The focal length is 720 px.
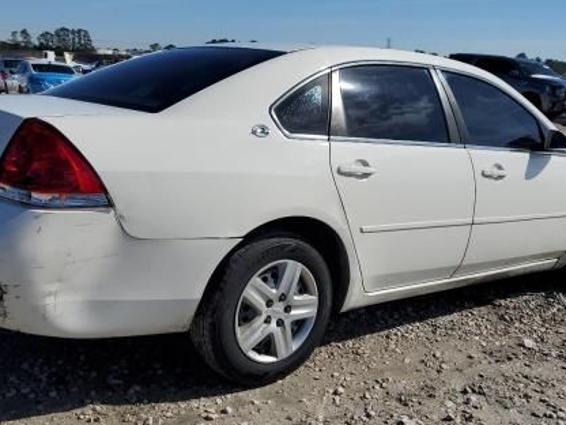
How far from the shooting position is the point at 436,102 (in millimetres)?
3961

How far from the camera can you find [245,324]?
321 cm

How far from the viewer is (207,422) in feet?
9.86

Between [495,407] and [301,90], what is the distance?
1717mm

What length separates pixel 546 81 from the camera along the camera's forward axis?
20952 millimetres

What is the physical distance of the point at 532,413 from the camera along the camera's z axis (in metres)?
3.24

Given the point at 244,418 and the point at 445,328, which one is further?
the point at 445,328

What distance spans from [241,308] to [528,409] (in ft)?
4.59

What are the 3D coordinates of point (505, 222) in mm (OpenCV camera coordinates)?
(1300, 60, 4183)

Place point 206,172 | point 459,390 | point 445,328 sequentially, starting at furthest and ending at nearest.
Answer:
point 445,328, point 459,390, point 206,172

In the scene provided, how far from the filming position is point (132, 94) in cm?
337

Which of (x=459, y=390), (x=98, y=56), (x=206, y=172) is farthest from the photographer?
(x=98, y=56)

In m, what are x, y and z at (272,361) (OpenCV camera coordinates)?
(-0.05, 0.68, 3.30)

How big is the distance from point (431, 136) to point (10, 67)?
2309 cm

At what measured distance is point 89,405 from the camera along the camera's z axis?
10.2ft

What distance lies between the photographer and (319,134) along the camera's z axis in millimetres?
3359

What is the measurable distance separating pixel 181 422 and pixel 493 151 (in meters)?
2.32

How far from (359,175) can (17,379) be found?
5.96ft

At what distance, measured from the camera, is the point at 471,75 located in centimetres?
423

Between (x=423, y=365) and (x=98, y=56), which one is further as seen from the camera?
(x=98, y=56)

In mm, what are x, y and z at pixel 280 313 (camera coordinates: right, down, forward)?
(-9, 460, 3276)

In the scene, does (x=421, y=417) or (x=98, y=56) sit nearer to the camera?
(x=421, y=417)

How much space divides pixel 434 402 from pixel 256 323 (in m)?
0.91
